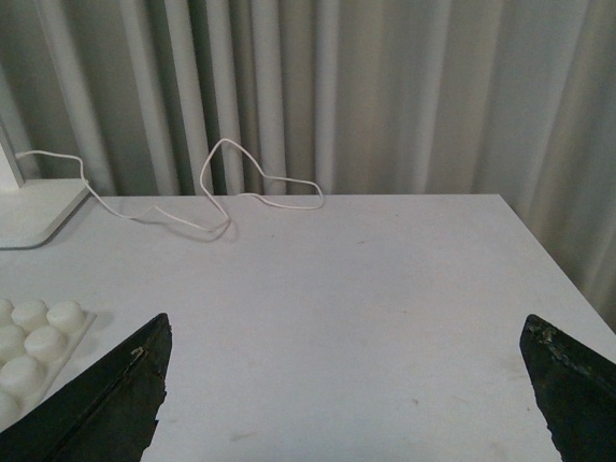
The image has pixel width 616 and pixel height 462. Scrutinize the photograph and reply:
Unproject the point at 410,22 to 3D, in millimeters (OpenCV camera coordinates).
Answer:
(128, -262, 533)

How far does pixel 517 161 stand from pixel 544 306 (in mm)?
274

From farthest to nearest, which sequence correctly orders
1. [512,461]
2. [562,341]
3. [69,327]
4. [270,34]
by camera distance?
[270,34] → [69,327] → [512,461] → [562,341]

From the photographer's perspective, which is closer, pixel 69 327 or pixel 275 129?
pixel 69 327

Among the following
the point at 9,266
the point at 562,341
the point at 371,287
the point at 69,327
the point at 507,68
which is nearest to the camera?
the point at 562,341

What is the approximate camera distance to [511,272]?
447 millimetres

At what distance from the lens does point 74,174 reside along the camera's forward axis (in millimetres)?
632

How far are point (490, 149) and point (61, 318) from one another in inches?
22.16

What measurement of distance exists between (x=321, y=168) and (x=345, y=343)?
0.304 metres

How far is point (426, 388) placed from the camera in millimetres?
322

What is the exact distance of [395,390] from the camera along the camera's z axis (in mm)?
321

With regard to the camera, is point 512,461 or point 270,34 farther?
point 270,34

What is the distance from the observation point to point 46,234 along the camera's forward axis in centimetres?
49.9

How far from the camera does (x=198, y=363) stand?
13.47 inches

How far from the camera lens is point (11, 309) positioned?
1.187 ft

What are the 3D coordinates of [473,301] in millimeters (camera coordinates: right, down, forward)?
(157, 67, 408)

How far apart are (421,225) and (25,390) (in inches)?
16.99

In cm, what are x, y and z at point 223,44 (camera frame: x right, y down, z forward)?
(-10.3, -22.7, 51.6)

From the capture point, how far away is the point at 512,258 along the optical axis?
1.542 ft

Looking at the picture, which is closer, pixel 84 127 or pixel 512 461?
pixel 512 461

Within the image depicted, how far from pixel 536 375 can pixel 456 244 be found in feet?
1.366

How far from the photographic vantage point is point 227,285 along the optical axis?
43.0cm

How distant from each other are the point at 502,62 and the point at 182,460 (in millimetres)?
564
